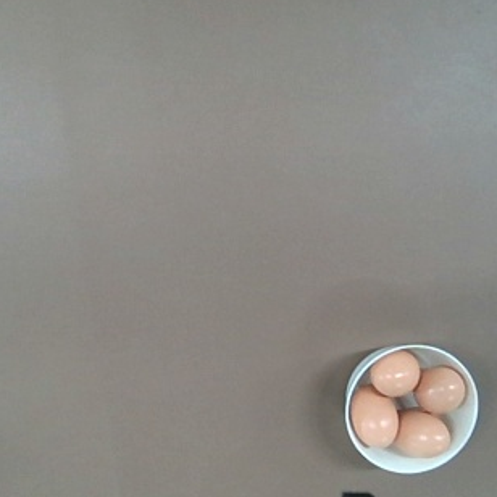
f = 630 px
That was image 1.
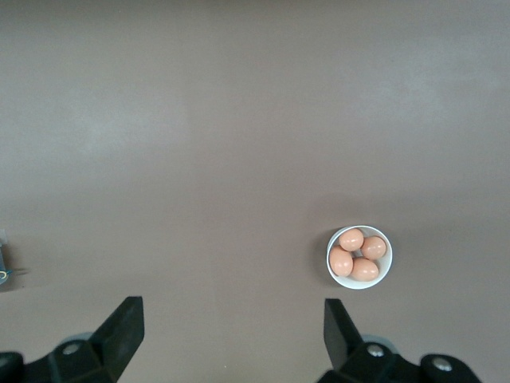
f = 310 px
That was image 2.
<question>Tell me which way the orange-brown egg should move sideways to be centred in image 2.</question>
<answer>left</answer>
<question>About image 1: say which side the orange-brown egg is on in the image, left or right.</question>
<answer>right</answer>
